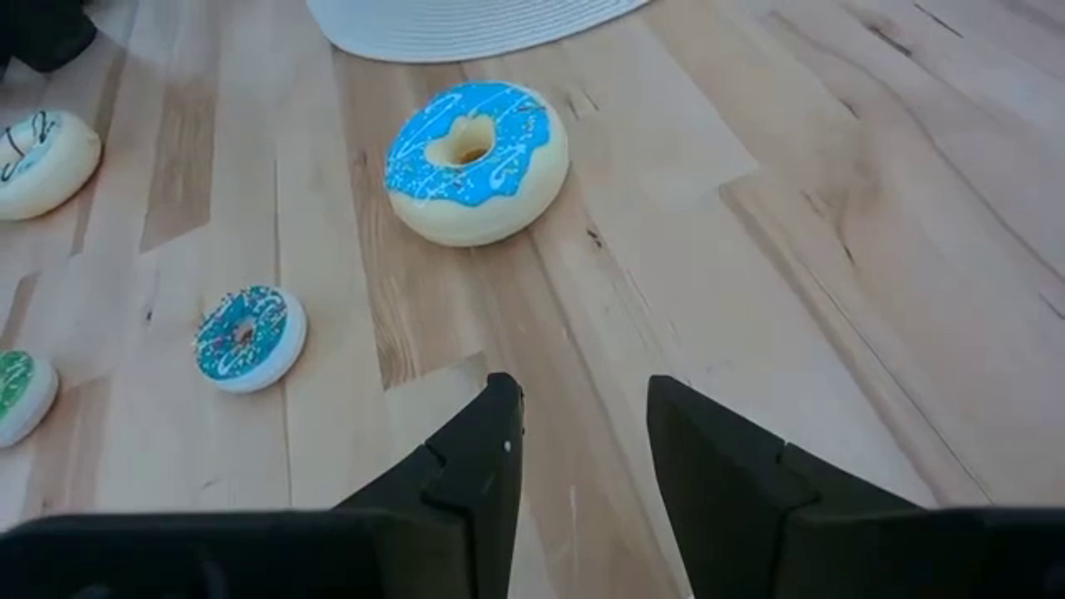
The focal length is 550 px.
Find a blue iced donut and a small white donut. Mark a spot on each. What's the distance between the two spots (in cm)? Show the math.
Blue iced donut: at (441, 182), depth: about 22.1 cm
Small white donut: at (50, 147), depth: about 33.9 cm
Offset across the image: about 27.2 cm
Depth offset = 33.9 - 22.1 = 11.8 cm
Straight-line distance = sqrt(offset across the image^2 + depth offset^2) = sqrt(27.2^2 + 11.8^2) = 29.6 cm
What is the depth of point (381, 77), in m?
0.325
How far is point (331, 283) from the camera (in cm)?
25.2
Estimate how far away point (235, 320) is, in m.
0.234
